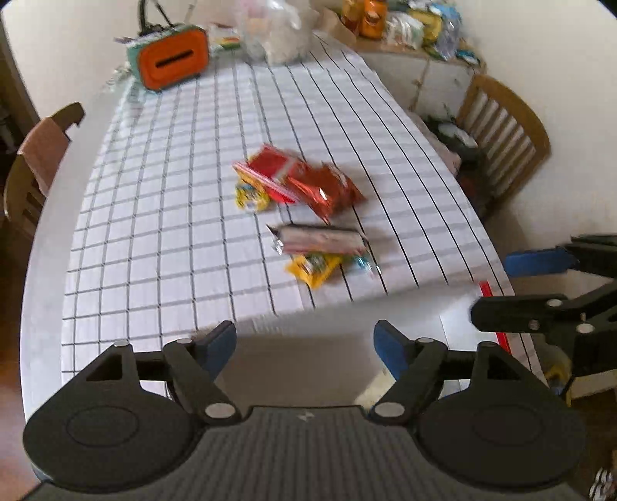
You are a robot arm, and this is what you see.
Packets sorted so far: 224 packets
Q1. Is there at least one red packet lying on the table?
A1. Yes, there is red packaging lying on the table.

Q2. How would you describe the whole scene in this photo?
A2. A long table with a white, dark-lined checked cloth stretches away from the camera, with a small cluster of colourful packets near its middle. Black gripper parts and an open white container fill the foreground. Wooden chairs stand on both sides, and more items sit on a surface at the back right.

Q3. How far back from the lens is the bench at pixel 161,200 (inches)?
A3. 16.1 inches.

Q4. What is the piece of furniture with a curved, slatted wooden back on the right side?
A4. It is a wooden chair.

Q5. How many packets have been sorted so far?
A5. 224 packets

